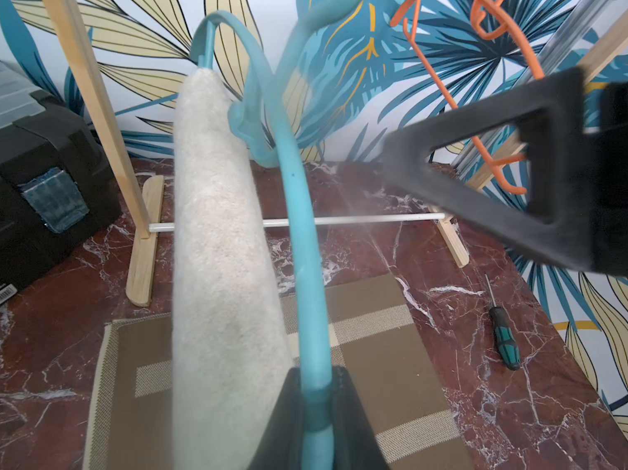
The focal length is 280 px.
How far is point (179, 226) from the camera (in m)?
0.179
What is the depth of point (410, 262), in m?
0.559
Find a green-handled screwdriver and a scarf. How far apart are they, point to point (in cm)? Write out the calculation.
Green-handled screwdriver: at (504, 338), depth ≈ 48.9 cm
Scarf: at (220, 230), depth ≈ 16.5 cm
Difference in the image plane ≈ 43.1 cm
Depth difference = 48.9 - 16.5 = 32.4 cm
Distance = sqrt(difference in the image plane^2 + depth difference^2) = sqrt(43.1^2 + 32.4^2) = 53.9 cm
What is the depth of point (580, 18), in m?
0.534
